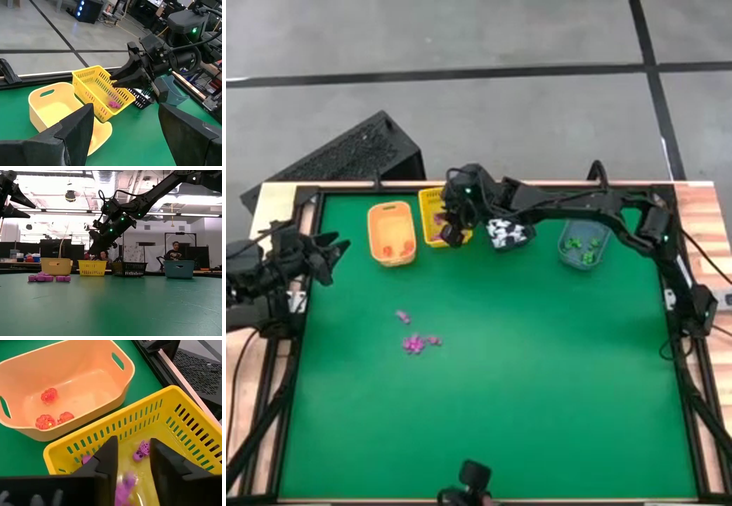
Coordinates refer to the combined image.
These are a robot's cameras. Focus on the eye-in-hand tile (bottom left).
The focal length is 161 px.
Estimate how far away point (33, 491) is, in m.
0.037
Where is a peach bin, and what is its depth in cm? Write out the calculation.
Position in the image: (59, 358)
Edges: (49, 345), (77, 427)
Size in the image = √((77 - 49)² + (427 - 345)²) = 87 px
True size ≈ 11.3 cm
Distance = focal length · true size / size in the image = 161 · 11.3 / 87 = 20.9 cm
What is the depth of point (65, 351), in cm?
21.8
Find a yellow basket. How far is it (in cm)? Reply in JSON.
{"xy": [197, 434], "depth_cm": 17.7}
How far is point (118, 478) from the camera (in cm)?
18.6
